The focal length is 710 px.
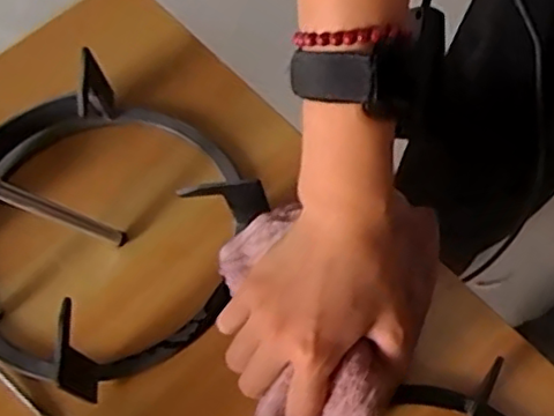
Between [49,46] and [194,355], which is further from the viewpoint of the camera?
[49,46]

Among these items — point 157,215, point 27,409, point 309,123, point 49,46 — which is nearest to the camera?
point 309,123

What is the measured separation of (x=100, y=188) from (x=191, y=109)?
86mm

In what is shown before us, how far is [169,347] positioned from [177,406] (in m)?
0.04

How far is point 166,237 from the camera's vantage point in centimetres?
49.6

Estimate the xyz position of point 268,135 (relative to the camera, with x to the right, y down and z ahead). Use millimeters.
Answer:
(-5, -53, 528)

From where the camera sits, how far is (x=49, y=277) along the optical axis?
0.50 metres

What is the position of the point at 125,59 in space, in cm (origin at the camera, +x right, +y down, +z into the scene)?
(-11.5, -11.4, 56.8)

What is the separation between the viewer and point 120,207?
1.673 ft

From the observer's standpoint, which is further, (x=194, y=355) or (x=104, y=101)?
(x=104, y=101)

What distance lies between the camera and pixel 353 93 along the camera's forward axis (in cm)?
31.6

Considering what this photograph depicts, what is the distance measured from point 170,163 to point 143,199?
0.107ft

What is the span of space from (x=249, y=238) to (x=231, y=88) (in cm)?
15.3

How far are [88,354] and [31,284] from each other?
0.07 metres

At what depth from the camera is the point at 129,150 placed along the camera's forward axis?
20.95 inches

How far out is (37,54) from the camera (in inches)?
22.94

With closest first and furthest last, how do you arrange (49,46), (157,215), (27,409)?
(27,409) → (157,215) → (49,46)

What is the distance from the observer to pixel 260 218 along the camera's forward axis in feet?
1.42

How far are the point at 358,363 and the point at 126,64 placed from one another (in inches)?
12.55

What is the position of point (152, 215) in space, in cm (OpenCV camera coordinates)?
(-8.4, 0.5, 50.6)

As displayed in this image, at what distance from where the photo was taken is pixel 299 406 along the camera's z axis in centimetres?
36.3

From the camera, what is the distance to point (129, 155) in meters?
0.53

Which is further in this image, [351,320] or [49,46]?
[49,46]
